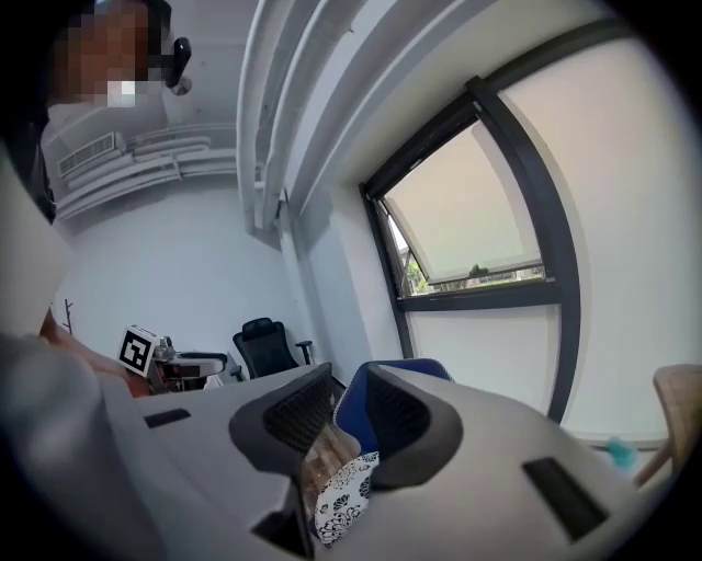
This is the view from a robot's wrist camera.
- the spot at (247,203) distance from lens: 1149 millimeters.
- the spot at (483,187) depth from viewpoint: 634 millimeters.
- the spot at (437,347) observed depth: 929 millimeters.
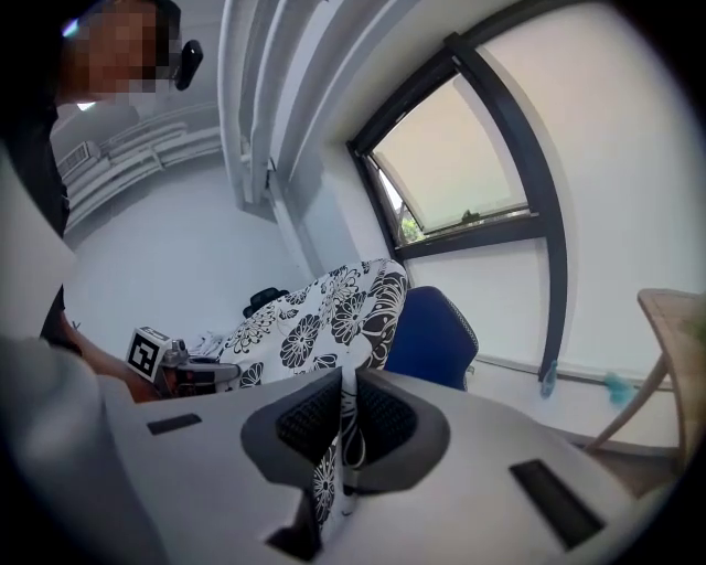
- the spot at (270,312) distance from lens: 289 millimeters.
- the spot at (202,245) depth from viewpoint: 1309 millimeters.
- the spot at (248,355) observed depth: 239 millimeters.
